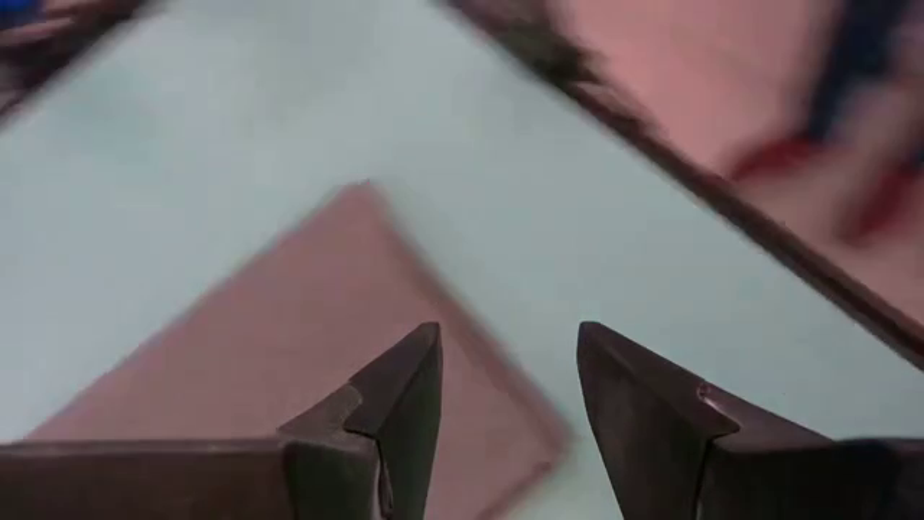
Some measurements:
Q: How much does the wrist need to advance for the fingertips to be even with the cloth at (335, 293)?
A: 7.5 inches
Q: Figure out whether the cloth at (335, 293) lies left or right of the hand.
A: left
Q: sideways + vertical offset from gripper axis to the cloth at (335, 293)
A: left: 3.9 inches, down: 2.7 inches
